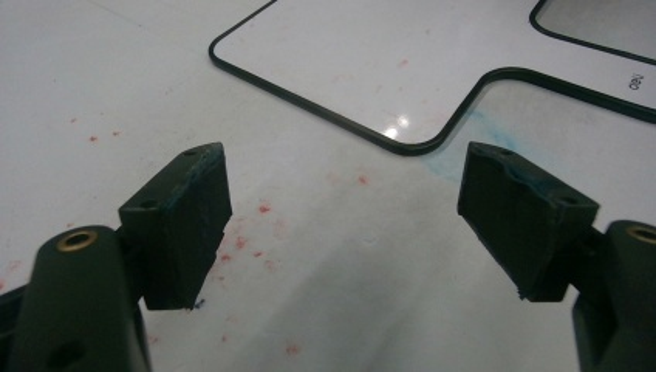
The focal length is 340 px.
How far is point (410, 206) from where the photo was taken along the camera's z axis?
0.143 meters

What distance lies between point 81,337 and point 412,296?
100 millimetres

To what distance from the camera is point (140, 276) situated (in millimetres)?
77

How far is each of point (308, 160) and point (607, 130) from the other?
141mm

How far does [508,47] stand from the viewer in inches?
7.51

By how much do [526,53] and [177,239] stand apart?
20.2 cm

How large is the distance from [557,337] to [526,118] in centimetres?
10.2

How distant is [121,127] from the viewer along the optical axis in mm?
184

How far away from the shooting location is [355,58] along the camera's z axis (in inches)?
7.75

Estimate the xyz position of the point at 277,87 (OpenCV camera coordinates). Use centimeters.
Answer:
(-2.8, -5.5, 18.7)

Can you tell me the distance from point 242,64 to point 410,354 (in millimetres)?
178

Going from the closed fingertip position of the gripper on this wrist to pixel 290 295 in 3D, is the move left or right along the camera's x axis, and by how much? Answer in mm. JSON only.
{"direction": "left", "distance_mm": 19}

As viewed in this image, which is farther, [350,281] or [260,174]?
[260,174]

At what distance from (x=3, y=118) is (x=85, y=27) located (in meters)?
0.097

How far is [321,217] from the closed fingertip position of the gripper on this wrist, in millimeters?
40

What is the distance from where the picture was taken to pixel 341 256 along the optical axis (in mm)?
133

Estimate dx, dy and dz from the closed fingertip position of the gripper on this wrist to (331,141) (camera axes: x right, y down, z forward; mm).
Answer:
(-3, -17, 58)

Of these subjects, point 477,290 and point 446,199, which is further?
point 446,199

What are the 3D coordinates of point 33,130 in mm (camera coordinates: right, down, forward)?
(-167, -31, 189)

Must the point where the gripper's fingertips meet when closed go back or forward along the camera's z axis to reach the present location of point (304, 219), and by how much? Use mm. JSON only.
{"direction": "forward", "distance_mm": 36}

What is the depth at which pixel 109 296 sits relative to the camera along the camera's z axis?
5.8 centimetres

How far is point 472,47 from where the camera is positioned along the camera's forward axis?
19.4cm

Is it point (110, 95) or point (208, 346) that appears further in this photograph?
point (110, 95)

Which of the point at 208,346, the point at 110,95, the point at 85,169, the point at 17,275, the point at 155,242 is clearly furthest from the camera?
the point at 110,95

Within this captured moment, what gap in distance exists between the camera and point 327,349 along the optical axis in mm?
114

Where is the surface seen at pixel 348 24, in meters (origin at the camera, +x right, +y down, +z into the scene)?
(0.013, -0.106, 0.218)

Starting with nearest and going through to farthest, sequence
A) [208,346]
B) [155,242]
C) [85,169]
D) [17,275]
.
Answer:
[155,242] → [208,346] → [17,275] → [85,169]
